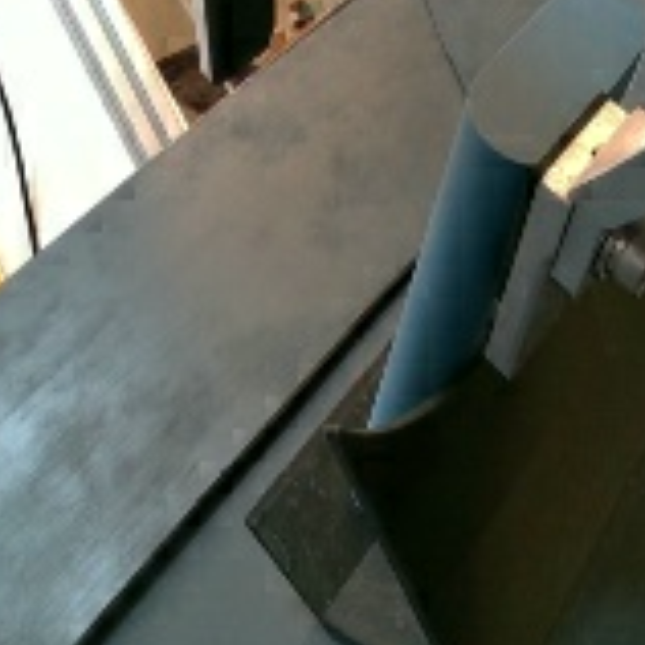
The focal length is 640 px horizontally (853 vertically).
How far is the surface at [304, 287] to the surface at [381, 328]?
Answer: 5.8 cm.
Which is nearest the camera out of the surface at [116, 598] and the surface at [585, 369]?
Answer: The surface at [585, 369].
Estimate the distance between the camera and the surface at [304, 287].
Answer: 43.0 cm.
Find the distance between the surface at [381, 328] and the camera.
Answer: 40.8 cm.
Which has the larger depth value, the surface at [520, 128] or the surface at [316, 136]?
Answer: The surface at [316, 136].
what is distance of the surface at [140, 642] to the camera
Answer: 30.9 cm.
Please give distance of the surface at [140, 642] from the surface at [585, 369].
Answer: 23.1 cm.
